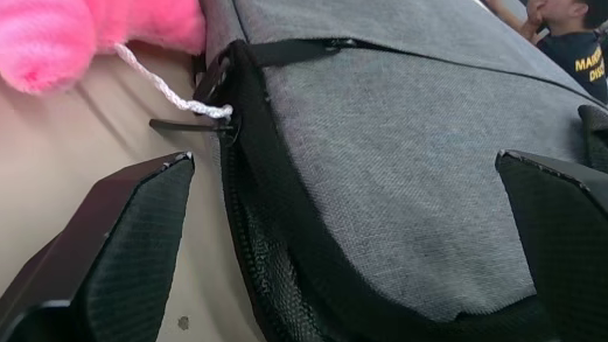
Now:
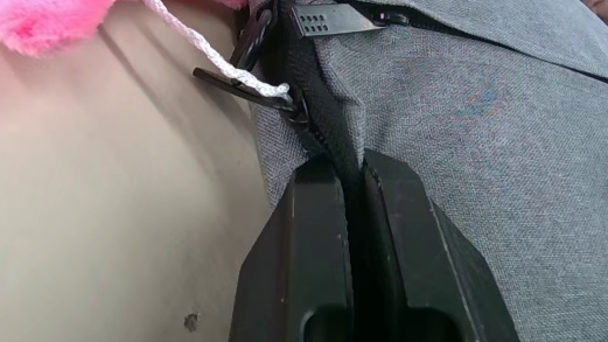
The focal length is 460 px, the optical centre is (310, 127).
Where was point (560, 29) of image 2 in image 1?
[476, 40]
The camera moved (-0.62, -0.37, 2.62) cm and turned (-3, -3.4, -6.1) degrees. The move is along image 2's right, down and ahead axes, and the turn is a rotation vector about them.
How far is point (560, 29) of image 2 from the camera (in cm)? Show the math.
In image 1: (476, 40)
Lens distortion: small
With the camera's turn undone = (476, 40) rotated by (3, 3.4, 6.1) degrees = (519, 33)
Shift in x = 519 - 560 = -41 px
Pixels from centre = 519 - 310 = 209 px
Depth = (focal length * move right - pixels from centre * move ahead) / shift = (460 * (-0.62) - 209 * 2.62) / (-41) = (-285.2 - 547.58) / (-41) = -832.78 / (-41) = 20.3 cm
